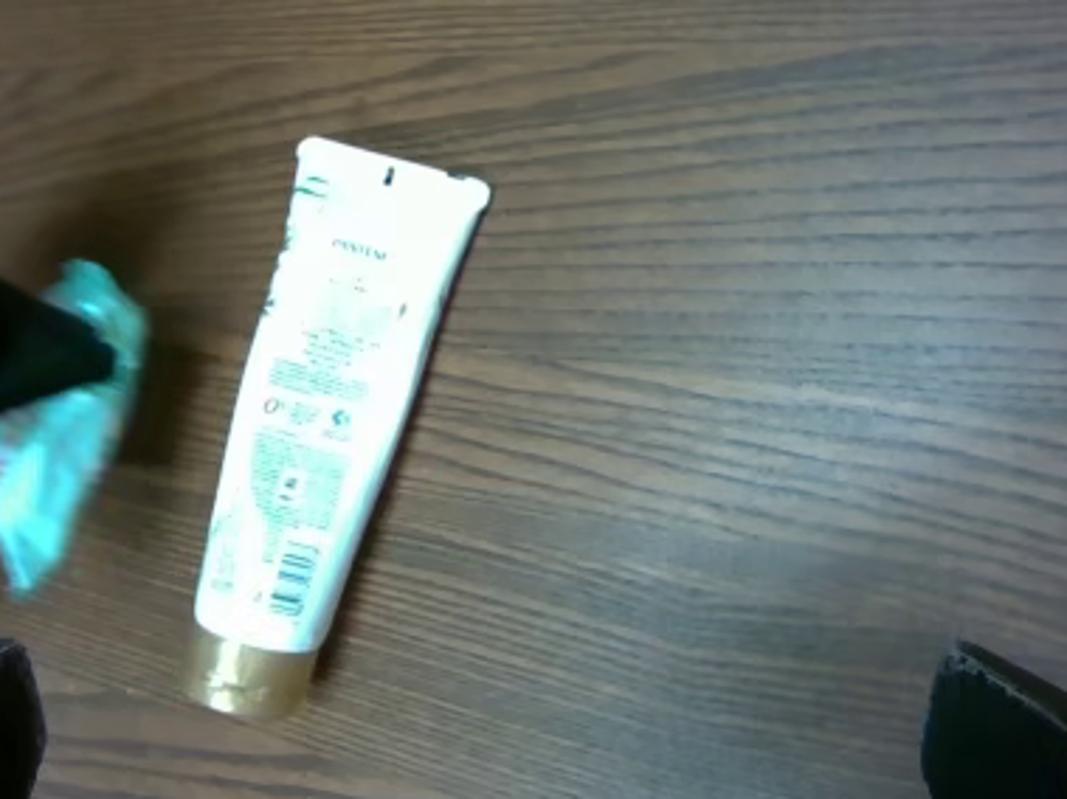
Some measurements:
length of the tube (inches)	8
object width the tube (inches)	2
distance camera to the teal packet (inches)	14
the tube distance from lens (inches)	14
